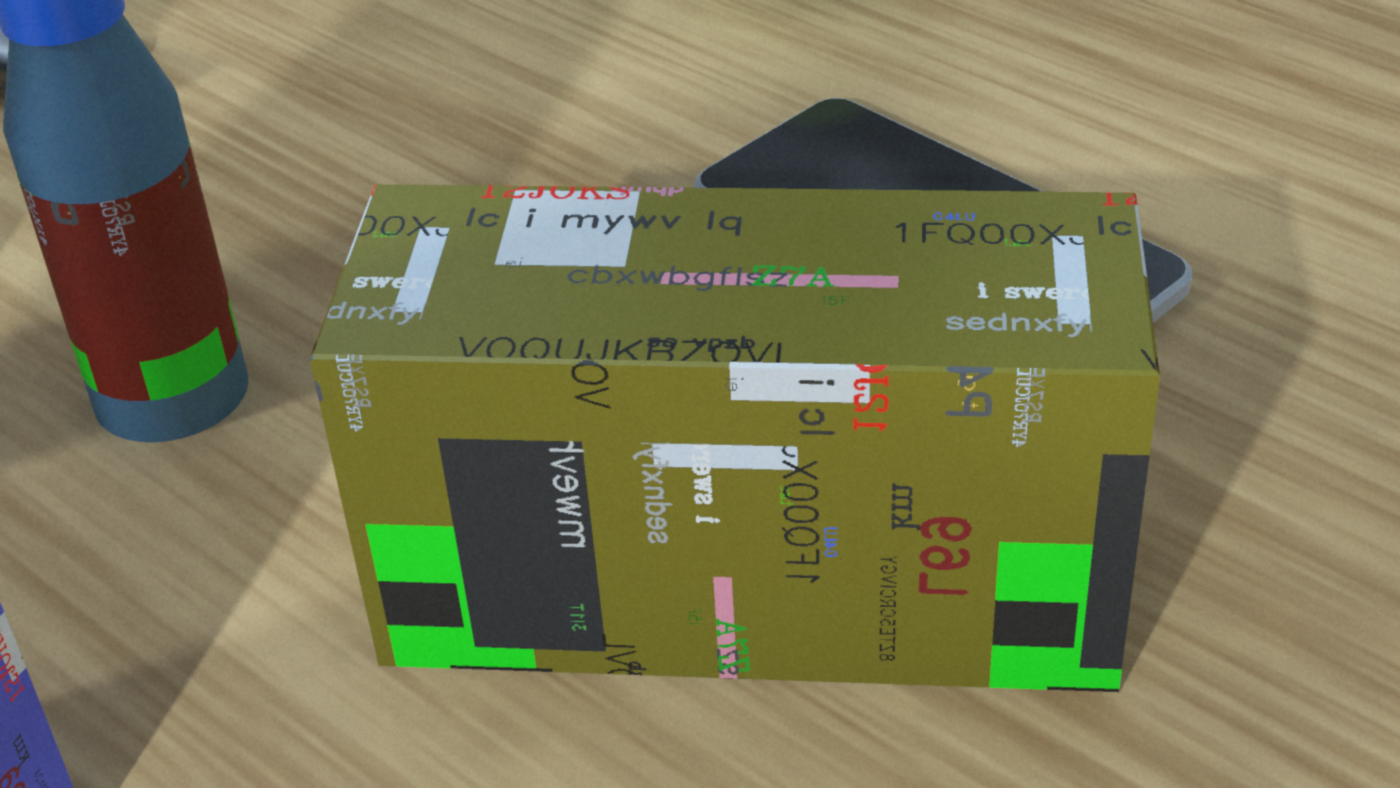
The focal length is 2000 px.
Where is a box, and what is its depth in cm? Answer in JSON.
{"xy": [745, 431], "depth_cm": 42.2}
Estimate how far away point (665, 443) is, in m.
0.43
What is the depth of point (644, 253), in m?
0.44
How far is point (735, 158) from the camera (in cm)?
62.7
